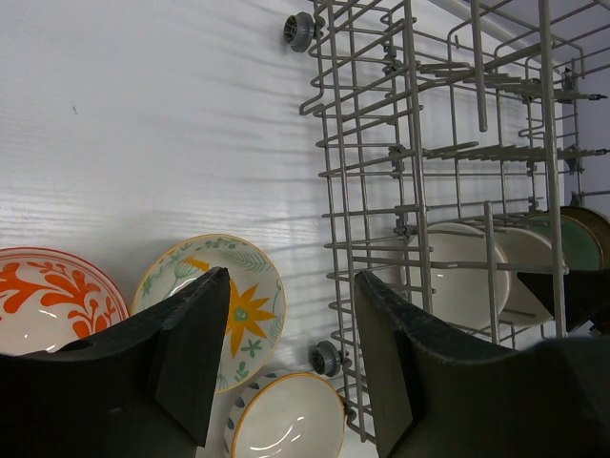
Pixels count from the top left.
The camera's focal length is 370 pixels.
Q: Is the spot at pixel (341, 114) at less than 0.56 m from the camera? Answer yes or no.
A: yes
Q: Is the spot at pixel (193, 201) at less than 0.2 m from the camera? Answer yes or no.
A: no
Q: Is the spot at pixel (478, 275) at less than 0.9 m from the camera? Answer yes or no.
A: yes
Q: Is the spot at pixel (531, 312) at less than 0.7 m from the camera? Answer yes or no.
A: yes
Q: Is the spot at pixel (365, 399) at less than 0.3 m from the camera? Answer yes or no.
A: no
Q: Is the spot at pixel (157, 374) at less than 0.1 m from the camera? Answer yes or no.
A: yes
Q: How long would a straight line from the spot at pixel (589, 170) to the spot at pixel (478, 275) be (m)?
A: 0.532 m
